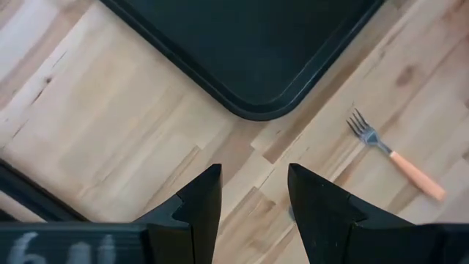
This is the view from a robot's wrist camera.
the fork located at (365,132) lateral position vs fingertips	7.1 inches right
